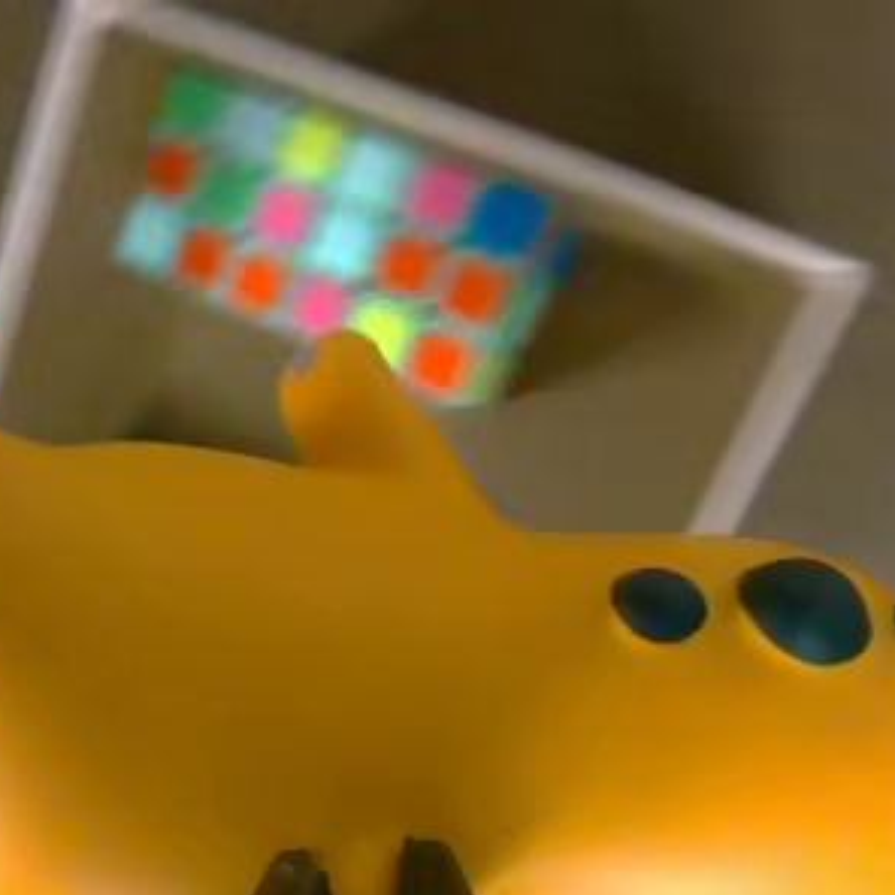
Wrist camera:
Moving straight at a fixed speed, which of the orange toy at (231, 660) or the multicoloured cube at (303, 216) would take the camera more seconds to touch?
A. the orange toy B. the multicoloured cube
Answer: B
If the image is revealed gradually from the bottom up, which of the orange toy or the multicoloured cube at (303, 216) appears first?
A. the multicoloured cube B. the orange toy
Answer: B
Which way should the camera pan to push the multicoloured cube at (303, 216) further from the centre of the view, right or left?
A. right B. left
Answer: A
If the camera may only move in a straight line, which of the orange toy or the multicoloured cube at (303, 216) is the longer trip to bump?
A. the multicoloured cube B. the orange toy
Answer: A
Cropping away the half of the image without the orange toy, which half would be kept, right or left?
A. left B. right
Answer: A
